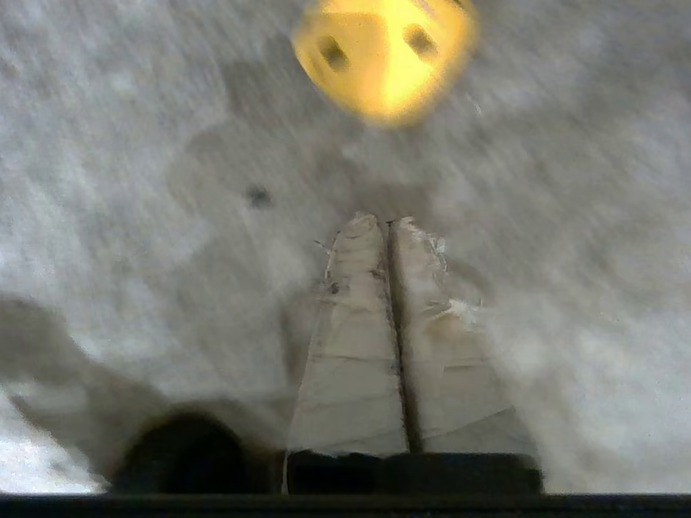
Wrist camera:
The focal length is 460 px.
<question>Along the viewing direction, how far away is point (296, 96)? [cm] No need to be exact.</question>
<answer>23 centimeters</answer>
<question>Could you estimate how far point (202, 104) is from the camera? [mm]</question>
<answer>235 millimeters</answer>
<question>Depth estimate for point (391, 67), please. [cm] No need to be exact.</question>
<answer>16 centimeters</answer>
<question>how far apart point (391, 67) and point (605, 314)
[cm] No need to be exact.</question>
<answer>22 centimeters</answer>
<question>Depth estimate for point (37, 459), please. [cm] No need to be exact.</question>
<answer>56 centimeters</answer>
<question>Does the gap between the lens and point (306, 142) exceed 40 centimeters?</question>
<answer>nope</answer>
